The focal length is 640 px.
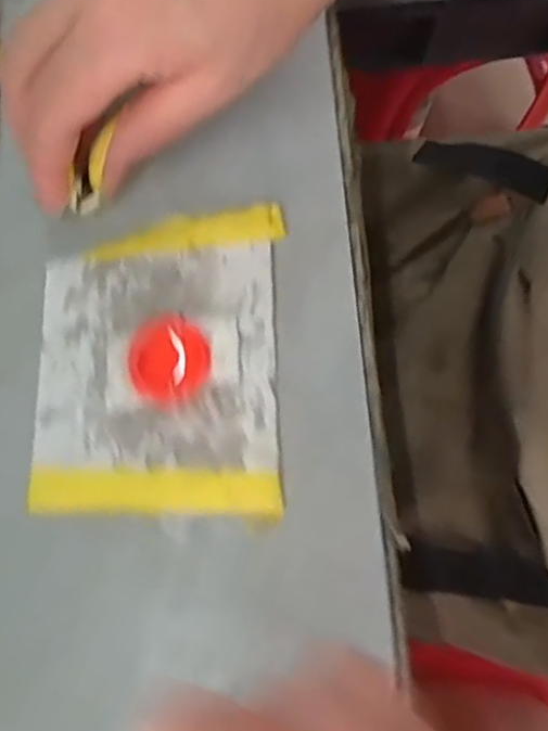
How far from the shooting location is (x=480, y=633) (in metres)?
0.411

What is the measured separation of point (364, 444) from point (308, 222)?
0.087m

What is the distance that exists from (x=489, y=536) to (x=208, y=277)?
211 millimetres

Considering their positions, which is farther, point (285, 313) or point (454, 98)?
point (454, 98)

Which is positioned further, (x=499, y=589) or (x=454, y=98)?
(x=454, y=98)

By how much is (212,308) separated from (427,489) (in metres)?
0.175

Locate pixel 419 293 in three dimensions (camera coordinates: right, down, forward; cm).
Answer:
(8.7, -4.6, 38.5)

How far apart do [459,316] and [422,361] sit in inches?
1.33

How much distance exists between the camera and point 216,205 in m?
0.249

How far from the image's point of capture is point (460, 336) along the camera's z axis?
35.8cm

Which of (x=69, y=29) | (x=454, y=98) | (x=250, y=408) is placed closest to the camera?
(x=69, y=29)

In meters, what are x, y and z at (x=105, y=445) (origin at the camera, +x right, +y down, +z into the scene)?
(-0.062, 0.027, 0.245)

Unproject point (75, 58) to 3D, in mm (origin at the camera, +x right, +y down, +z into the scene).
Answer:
(-65, -100, 192)

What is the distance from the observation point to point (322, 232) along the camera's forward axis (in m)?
0.253

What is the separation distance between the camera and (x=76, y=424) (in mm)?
247

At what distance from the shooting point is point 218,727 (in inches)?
5.40

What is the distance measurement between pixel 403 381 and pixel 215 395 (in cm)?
14.6

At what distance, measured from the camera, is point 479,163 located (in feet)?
1.179

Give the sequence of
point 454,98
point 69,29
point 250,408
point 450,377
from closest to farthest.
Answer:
1. point 69,29
2. point 250,408
3. point 450,377
4. point 454,98

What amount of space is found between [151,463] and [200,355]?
42mm

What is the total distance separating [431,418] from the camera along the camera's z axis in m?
0.354

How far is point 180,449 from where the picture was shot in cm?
24.3
